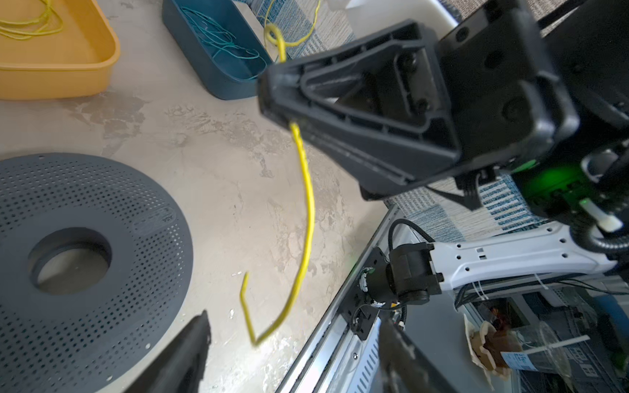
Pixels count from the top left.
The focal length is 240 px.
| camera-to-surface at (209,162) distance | 399 mm |
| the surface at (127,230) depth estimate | 229 mm |
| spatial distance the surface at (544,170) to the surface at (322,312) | 344 mm |
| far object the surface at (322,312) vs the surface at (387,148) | the surface at (322,312) |
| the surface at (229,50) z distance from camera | 546 mm |
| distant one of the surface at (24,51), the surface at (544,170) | the surface at (24,51) |
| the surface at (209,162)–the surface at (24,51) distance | 262 mm |
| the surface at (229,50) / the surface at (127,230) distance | 471 mm |
